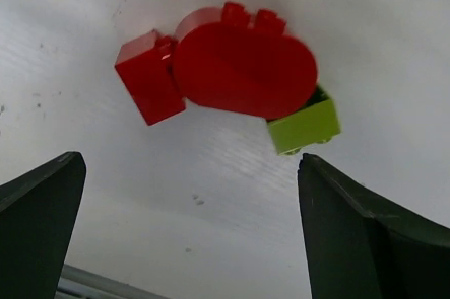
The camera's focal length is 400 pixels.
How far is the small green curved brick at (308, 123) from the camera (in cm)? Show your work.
True span: about 3.2 cm
Endpoints: (275, 146), (335, 106)
Span in the image = sqrt((335 - 275)^2 + (146 - 106)^2) = 72 px
Depth = focal length * true span / span in the image = 400 * 3.2 / 72 = 17.8 cm
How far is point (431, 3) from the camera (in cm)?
19.2
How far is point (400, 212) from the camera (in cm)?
8.9
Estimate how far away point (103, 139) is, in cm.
21.4
